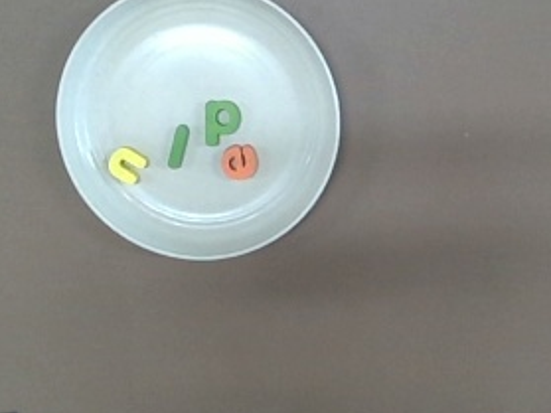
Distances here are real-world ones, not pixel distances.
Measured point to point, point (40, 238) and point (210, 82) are 17.9 centimeters apart.
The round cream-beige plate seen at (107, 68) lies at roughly 54.7 centimeters from the camera.
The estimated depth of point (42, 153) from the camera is 57.3 centimeters.
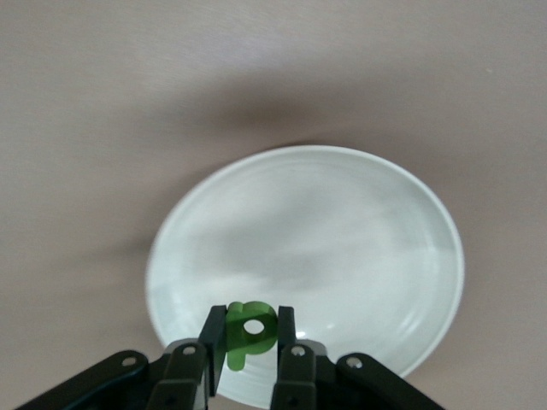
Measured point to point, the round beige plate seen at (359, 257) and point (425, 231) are 4.5 centimeters apart.
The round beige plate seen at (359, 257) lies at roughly 22.3 centimeters from the camera.
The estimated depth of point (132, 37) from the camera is 17.6 centimeters.
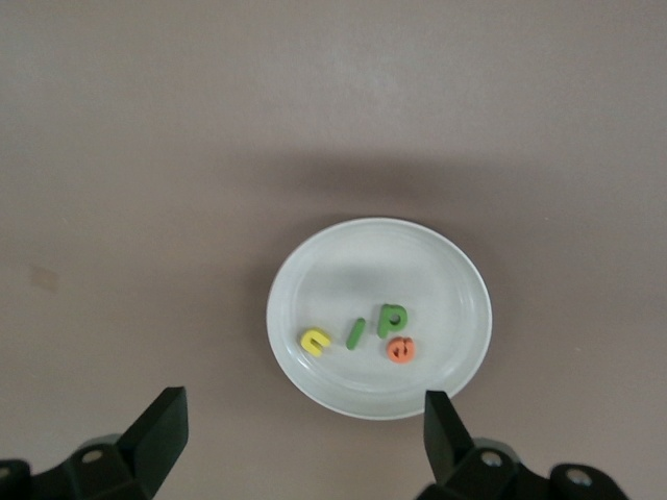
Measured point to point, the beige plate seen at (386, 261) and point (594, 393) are 24.3 centimeters apart.
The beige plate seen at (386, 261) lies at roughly 36.4 centimeters from the camera.
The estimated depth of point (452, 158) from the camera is 33.7 centimeters.
